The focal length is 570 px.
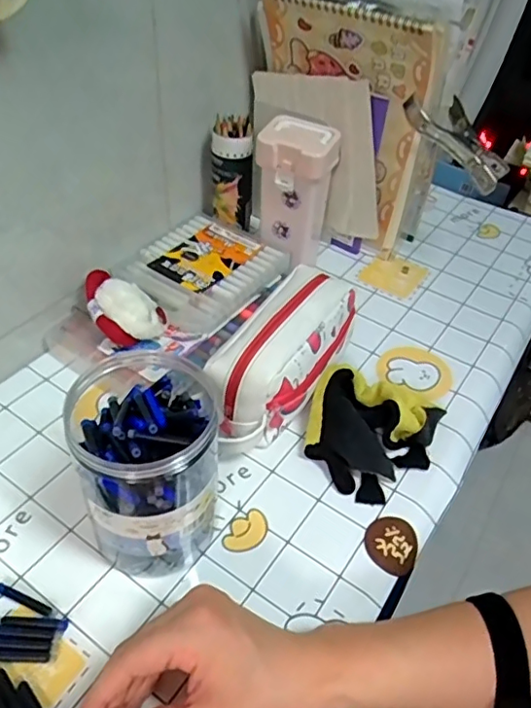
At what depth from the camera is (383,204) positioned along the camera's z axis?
71.2 cm

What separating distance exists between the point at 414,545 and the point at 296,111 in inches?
20.15

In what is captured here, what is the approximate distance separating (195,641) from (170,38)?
54.1 centimetres

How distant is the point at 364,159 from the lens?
2.231ft

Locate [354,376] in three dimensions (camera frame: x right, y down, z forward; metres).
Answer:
(0.090, 0.023, 0.574)

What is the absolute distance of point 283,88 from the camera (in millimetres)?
678

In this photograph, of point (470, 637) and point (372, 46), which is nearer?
point (470, 637)

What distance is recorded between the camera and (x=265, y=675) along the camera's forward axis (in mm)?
332

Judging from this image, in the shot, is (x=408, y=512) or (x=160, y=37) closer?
(x=408, y=512)

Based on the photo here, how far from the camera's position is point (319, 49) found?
0.629 m

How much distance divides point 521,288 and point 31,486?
0.628 m

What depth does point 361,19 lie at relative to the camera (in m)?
0.565

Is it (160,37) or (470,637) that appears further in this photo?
(160,37)

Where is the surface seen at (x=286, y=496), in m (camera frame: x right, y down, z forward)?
(0.018, 0.125, 0.499)

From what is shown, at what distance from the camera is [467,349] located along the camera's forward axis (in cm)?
65.5

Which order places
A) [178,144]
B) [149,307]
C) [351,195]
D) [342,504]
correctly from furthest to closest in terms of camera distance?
[351,195], [178,144], [149,307], [342,504]

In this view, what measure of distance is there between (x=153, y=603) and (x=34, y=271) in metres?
0.322

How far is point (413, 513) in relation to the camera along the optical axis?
0.498 metres

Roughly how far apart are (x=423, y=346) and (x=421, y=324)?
0.042 meters

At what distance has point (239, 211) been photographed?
717mm

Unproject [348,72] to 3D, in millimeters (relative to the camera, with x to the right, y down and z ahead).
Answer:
(94, -319, 645)

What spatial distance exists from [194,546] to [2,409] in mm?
238

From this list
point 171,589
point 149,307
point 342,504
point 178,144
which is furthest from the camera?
point 178,144
